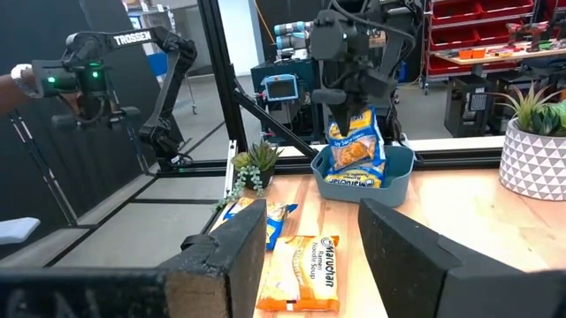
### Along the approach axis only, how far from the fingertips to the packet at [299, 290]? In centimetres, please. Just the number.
20.9

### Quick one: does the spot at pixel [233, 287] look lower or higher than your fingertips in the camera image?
lower

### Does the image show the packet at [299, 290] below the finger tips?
yes

